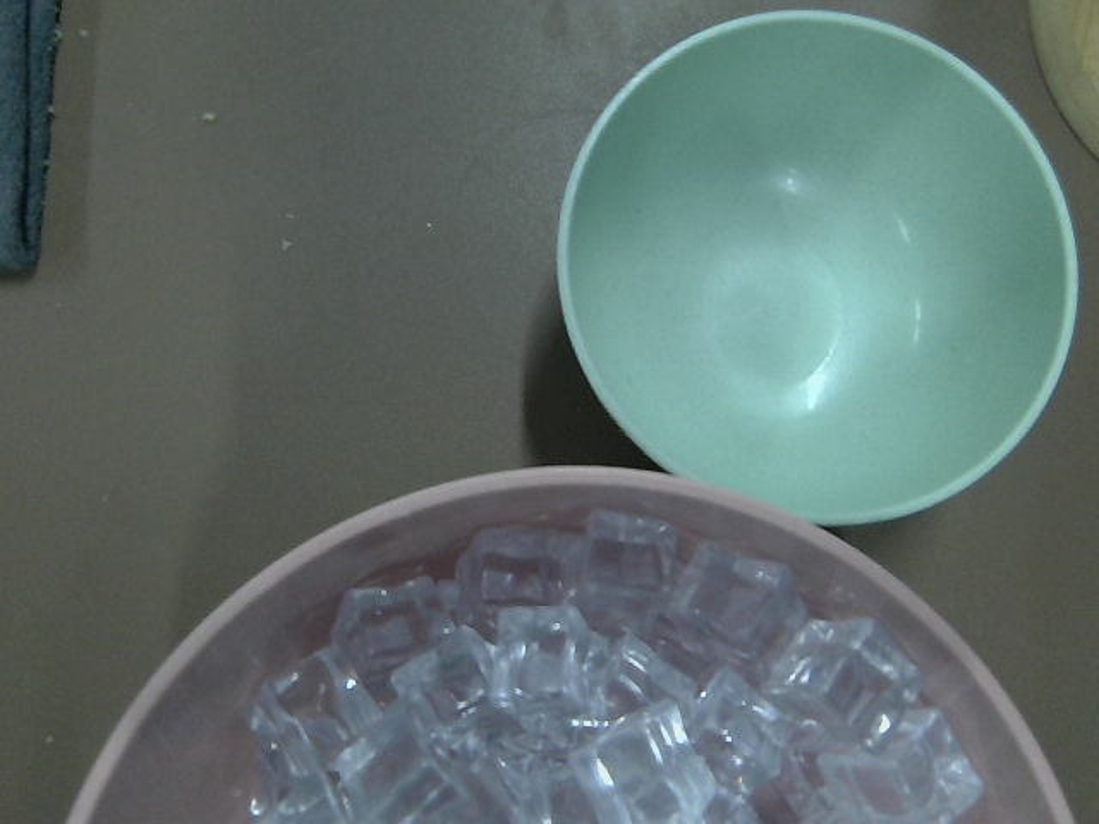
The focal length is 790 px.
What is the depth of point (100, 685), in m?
0.240
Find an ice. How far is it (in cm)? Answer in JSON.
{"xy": [842, 673], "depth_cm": 17.4}
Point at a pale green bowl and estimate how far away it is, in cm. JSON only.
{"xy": [818, 249], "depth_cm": 25.7}
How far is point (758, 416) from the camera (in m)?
0.250
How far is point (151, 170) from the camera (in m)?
0.257
